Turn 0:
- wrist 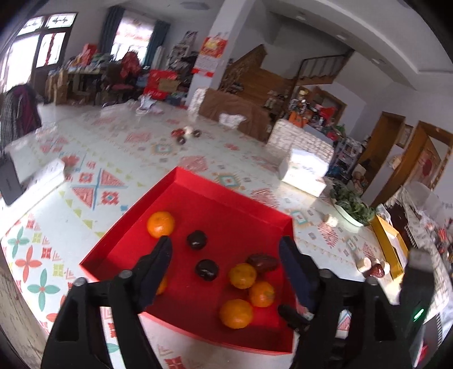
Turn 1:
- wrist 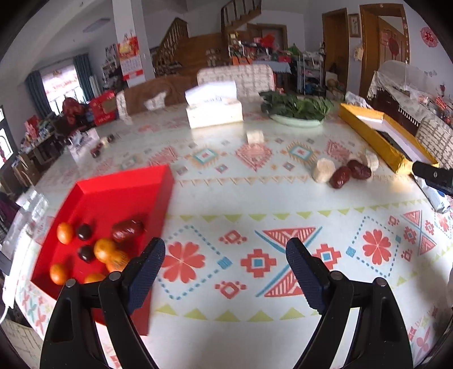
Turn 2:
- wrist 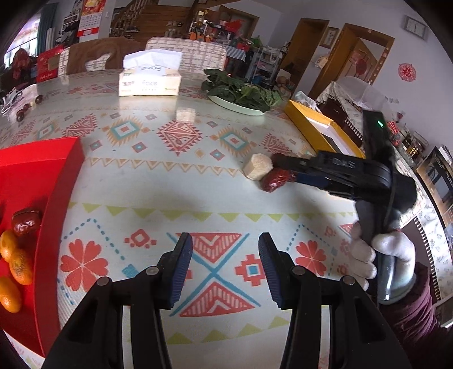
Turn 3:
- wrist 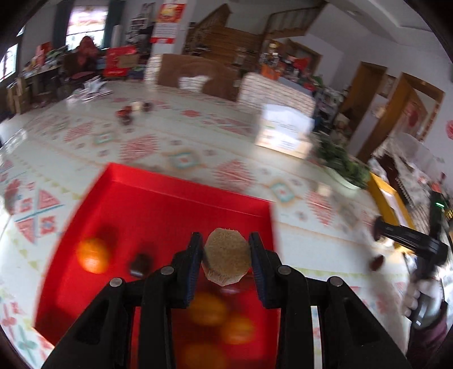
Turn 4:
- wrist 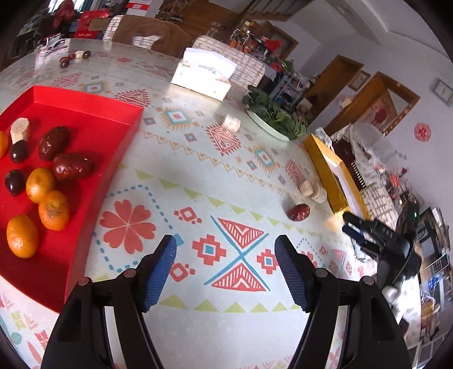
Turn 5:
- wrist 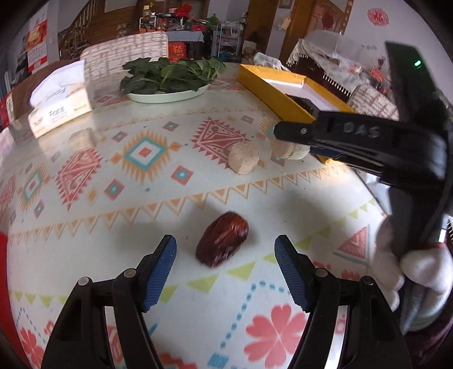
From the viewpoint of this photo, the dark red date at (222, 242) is 0.111 metres away.
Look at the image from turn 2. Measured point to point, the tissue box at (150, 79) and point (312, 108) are 0.570 metres apart.
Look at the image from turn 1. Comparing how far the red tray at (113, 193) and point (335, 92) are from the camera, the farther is point (335, 92).
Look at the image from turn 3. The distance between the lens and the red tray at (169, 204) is 0.223 metres.
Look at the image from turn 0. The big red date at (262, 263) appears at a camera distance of 0.209 metres.
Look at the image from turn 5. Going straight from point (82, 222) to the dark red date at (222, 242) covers 0.131 metres.
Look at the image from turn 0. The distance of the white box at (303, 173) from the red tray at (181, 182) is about 0.343 metres.
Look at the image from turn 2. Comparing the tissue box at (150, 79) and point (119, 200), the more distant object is the tissue box at (150, 79).
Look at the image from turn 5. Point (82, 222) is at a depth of 0.119 metres.
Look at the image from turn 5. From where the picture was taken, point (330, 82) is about 1.017 metres away.
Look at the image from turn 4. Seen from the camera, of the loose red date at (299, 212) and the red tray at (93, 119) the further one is the loose red date.
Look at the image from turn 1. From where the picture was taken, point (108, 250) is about 0.165 metres away.
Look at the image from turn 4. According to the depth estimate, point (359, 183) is 1.245 metres from the camera.
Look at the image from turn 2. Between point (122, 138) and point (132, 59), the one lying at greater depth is point (132, 59).
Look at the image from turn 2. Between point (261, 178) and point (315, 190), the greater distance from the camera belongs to point (315, 190).
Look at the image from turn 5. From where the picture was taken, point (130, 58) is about 0.503 metres away.
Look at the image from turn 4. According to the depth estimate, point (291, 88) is 3.281 metres from the camera.
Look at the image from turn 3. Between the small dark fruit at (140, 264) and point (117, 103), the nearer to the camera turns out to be the small dark fruit at (140, 264).
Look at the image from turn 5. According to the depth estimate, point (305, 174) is 0.197 metres from the camera.
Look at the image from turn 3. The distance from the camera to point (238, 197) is 0.226 metres.
